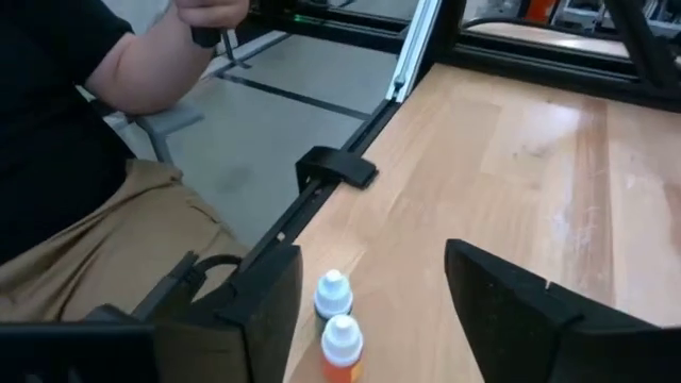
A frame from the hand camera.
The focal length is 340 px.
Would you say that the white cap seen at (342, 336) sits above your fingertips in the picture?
No.
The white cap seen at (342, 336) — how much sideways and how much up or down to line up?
I'd say 1.1 cm to the left and 4.7 cm down.
